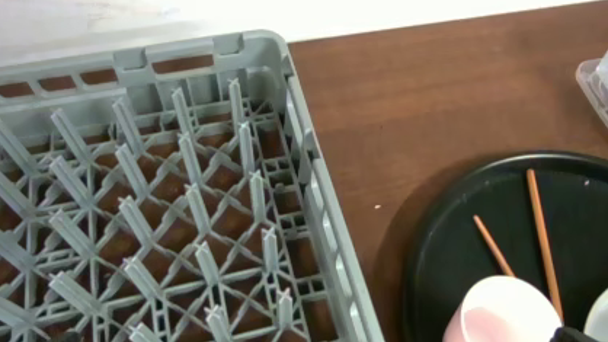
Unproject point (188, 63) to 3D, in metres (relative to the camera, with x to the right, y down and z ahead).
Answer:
(-0.121, -0.113, 0.505)

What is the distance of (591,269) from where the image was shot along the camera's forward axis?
453 mm

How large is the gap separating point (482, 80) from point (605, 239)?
9.33 inches

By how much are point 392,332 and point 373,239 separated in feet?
0.305

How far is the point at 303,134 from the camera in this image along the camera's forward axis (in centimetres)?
41.8

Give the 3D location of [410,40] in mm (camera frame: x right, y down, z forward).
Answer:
(142, -173, 628)

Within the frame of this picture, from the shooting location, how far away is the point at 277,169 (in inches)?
19.52

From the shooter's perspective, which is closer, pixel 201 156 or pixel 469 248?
pixel 469 248

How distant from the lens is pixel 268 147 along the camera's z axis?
0.514 m

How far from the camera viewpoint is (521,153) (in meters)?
0.504

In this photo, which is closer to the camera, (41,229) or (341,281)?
(341,281)

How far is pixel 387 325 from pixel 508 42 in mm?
426

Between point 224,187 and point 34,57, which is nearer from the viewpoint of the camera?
point 224,187

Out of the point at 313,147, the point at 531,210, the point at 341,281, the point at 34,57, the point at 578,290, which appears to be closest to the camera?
the point at 341,281

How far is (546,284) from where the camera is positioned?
44.4 cm

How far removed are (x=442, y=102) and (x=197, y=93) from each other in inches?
11.37

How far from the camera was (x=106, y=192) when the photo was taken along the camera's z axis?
0.475 m

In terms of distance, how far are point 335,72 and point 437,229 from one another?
0.238 m

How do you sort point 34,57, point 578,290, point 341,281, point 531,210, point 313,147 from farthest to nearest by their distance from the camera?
point 34,57, point 531,210, point 578,290, point 313,147, point 341,281

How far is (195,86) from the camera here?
0.513m

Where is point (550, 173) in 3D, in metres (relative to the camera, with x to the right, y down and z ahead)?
(0.272, 0.003, 0.510)

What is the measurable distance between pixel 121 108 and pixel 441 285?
14.27 inches

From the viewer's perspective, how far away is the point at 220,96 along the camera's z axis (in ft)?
1.745
